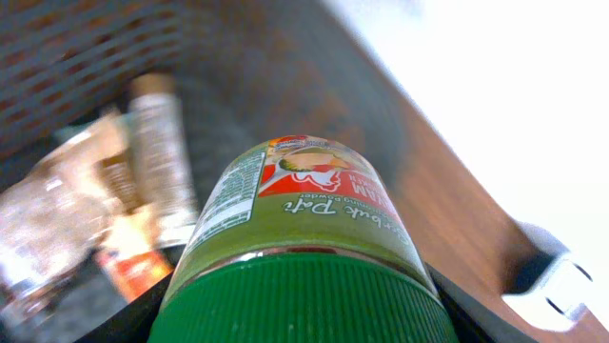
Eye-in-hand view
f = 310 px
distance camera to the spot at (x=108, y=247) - 0.336 metres
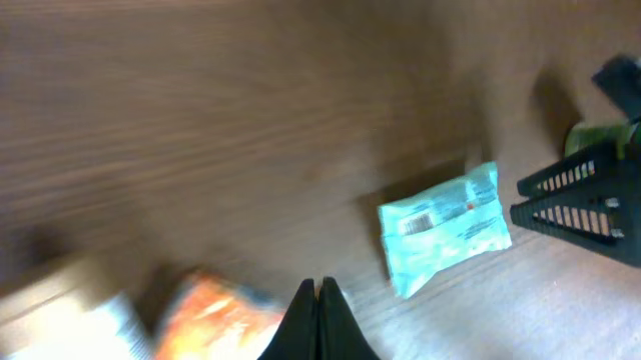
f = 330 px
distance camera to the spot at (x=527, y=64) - 0.340 metres
